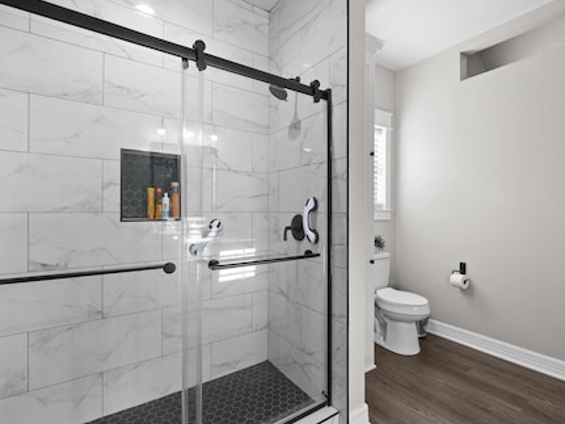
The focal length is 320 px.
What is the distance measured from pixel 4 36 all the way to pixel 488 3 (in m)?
2.78

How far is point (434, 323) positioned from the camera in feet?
9.12

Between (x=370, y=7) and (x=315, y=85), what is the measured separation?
1165 mm

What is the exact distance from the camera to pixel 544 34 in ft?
7.16

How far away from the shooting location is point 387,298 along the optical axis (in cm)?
253

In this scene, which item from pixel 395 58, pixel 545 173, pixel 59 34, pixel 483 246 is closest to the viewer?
pixel 59 34

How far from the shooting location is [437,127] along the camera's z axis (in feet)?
9.19

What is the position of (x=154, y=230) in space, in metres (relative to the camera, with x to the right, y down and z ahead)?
(-0.60, 0.09, 1.63)

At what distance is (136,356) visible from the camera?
166 centimetres

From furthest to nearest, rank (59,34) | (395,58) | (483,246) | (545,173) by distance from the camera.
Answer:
1. (395,58)
2. (483,246)
3. (545,173)
4. (59,34)

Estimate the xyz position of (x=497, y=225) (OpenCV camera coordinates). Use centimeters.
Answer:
(175, 11, 233)

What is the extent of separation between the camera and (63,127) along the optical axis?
1.53 meters

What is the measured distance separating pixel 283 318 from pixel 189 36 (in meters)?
1.78

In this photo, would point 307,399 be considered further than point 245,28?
No

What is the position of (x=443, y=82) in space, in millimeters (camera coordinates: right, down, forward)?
(1508, -1201, 2751)

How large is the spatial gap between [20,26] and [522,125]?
9.64ft

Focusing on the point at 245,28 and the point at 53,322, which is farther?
the point at 245,28

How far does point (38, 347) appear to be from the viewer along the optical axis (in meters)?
1.50

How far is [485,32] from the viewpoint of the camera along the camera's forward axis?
7.95ft

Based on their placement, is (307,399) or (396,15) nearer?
(307,399)

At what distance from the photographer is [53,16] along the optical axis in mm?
1233

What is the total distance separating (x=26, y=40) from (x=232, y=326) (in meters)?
1.46

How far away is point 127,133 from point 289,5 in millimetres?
1321
